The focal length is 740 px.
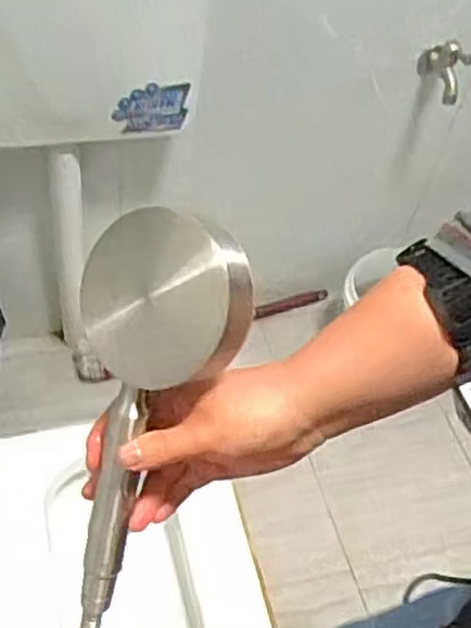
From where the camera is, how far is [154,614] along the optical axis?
137.4cm

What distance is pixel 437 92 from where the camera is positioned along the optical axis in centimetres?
124.0

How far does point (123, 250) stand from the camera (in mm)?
412

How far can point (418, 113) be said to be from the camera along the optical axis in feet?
4.143

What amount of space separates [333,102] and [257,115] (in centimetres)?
12.1

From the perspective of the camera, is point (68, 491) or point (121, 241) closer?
point (121, 241)

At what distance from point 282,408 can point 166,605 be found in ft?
3.628

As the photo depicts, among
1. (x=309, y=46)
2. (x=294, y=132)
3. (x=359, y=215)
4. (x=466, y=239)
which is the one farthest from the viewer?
(x=359, y=215)

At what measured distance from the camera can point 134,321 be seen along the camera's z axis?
0.394 m

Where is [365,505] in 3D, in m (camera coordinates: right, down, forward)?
(0.216, 0.321, 1.229)

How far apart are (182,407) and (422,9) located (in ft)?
2.960

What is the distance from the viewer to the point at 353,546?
1203 millimetres

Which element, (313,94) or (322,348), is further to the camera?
(313,94)

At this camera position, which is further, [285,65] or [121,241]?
[285,65]

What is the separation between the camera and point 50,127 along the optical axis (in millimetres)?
976

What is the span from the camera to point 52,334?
1.377 meters

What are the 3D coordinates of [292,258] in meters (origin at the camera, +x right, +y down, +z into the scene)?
(0.111, -0.107, 1.468)

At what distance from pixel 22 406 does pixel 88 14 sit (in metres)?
0.657

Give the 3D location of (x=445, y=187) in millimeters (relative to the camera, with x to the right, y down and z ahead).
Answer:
(393, -236, 1422)

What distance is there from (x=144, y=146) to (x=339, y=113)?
0.318 meters

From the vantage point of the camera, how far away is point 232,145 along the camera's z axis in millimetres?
1203

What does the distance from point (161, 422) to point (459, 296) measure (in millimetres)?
177

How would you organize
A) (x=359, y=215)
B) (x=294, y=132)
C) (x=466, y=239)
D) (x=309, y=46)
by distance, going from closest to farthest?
(x=466, y=239)
(x=309, y=46)
(x=294, y=132)
(x=359, y=215)
